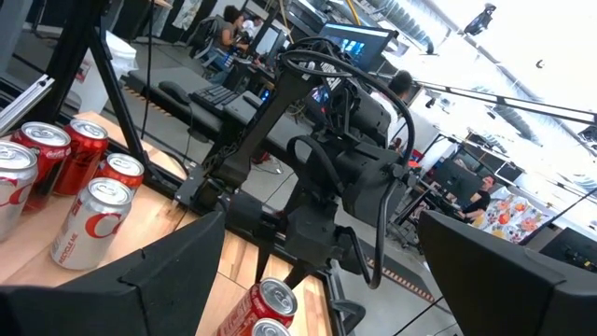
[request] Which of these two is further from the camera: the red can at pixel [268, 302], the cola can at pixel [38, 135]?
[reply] The cola can.
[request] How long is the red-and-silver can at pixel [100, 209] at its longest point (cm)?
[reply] 13.1cm end to end.
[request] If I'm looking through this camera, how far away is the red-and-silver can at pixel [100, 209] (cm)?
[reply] Roughly 37.8cm from the viewpoint.
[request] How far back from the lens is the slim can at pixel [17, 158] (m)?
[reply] About 0.352m from the camera.
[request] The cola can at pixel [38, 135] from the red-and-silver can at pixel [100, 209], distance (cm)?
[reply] Roughly 14.0cm.
